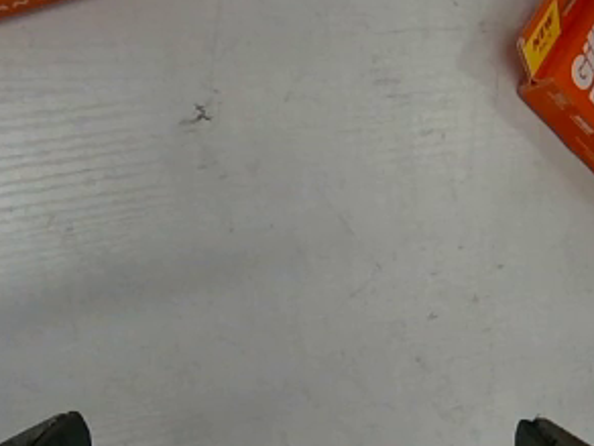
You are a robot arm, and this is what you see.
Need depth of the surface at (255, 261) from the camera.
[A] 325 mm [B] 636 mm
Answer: A
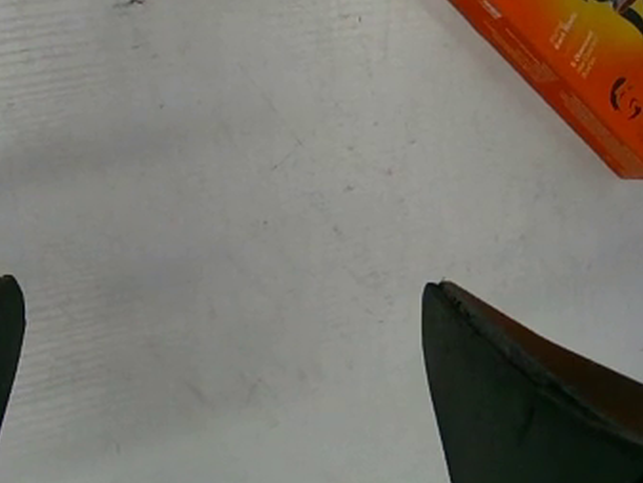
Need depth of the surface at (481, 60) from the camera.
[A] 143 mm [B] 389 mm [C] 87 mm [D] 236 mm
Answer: B
